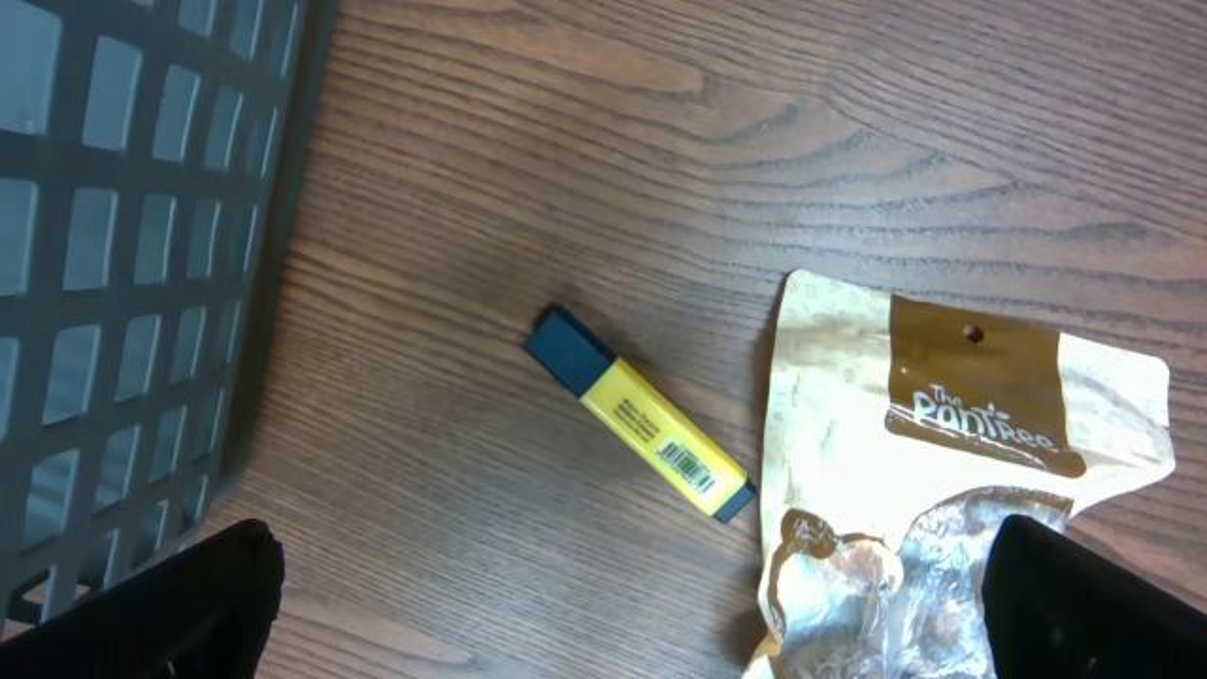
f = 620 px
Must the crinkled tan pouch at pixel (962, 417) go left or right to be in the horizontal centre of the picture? Left.
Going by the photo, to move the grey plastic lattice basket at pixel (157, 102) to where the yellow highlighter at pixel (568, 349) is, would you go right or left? Right.
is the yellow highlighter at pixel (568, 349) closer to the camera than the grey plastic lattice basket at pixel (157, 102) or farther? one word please Farther.
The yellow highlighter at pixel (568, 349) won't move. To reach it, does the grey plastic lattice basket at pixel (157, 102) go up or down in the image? Down.
